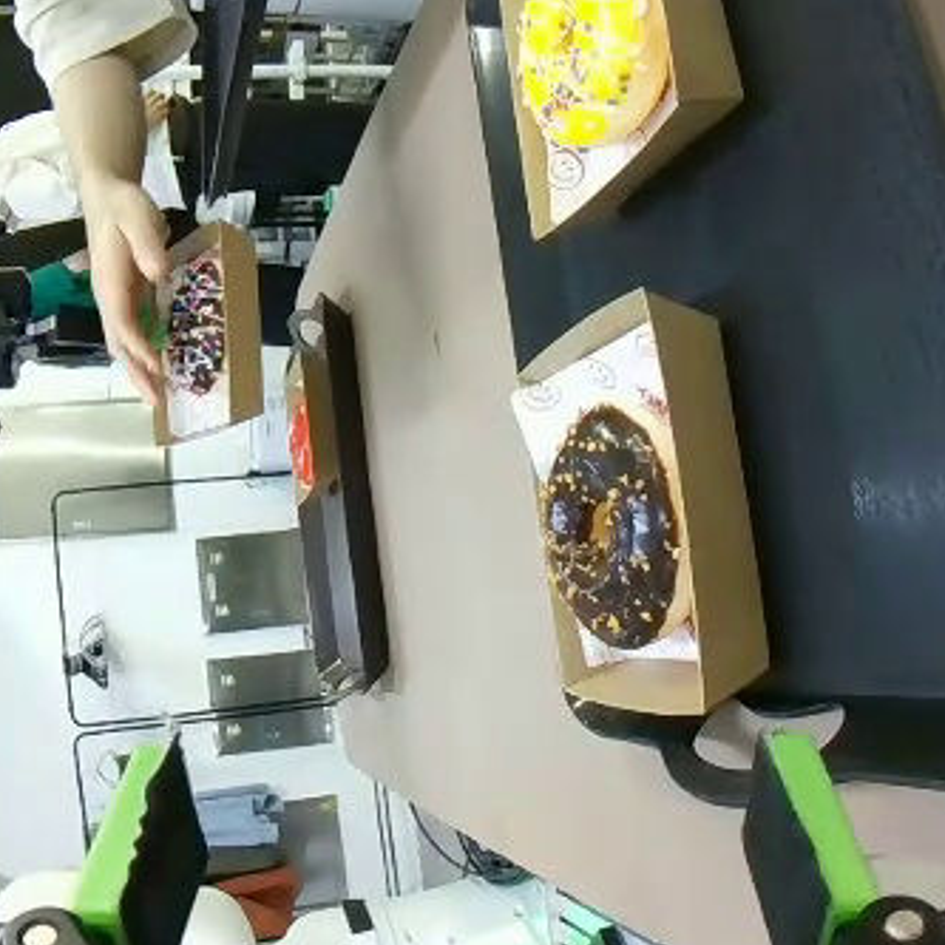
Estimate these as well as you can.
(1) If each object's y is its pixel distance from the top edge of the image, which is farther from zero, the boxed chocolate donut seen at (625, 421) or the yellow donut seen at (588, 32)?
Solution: the boxed chocolate donut
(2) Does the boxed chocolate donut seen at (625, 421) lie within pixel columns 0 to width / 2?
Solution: no
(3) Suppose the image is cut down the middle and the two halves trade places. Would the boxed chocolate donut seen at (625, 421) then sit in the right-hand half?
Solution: no
